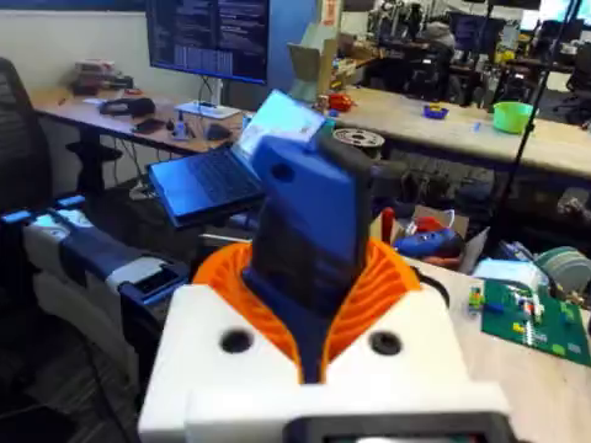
Need to know the nearer one: pixel (47, 60) or pixel (42, 304).
(a) pixel (42, 304)
(b) pixel (47, 60)
Answer: (a)
Would you say pixel (310, 76) lies more than 3 m from where the camera is?
(a) Yes
(b) No
Answer: (b)
Is the distance from the camera to pixel (486, 92) smaller than the distance from the camera to pixel (511, 133)?
(a) Yes
(b) No
Answer: (b)
In the actual world, pixel (486, 92) is how far from pixel (358, 126)?
(a) 3.07 m
(b) 6.11 m
Answer: (a)
